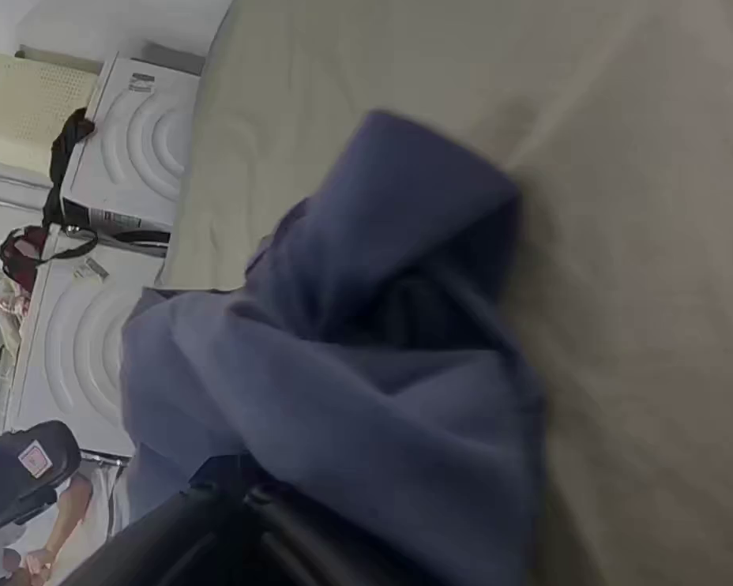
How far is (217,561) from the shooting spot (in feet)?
0.241

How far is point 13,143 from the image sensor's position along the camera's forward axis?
1.133m

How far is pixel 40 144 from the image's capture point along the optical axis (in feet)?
3.874

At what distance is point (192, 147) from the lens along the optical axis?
1.000m

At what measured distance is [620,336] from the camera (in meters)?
0.082

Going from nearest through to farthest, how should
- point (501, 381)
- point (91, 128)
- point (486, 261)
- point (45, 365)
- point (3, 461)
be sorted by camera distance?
point (501, 381) < point (486, 261) < point (3, 461) < point (45, 365) < point (91, 128)

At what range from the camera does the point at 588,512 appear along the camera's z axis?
0.079 m

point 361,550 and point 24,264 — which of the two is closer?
point 361,550

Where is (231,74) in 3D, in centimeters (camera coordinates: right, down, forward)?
(-19.8, -34.4, 62.4)

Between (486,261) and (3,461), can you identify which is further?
(3,461)

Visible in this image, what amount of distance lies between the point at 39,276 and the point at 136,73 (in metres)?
0.748

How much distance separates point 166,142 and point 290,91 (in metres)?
1.106

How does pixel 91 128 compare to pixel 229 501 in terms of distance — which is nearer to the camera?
pixel 229 501

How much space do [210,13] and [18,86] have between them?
77.0 cm

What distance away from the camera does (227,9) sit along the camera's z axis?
111.9 centimetres

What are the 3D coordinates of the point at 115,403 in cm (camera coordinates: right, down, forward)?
(-63.6, 30.3, 101.6)

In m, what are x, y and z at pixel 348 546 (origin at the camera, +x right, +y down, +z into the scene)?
(-0.001, 0.045, 0.072)

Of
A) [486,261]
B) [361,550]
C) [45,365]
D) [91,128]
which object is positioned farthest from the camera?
[91,128]

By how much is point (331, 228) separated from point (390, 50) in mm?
122

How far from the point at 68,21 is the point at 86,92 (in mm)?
283

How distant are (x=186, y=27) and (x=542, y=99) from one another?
154.5 centimetres

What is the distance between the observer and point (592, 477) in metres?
0.081

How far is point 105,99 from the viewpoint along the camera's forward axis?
1136mm
